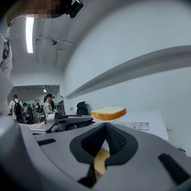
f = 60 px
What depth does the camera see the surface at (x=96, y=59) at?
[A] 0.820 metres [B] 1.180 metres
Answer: [A] 0.820 metres
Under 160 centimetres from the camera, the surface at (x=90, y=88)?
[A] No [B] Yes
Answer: [B] Yes
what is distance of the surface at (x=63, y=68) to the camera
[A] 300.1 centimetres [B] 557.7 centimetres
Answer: [A] 300.1 centimetres
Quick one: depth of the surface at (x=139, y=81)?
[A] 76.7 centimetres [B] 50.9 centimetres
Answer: [B] 50.9 centimetres
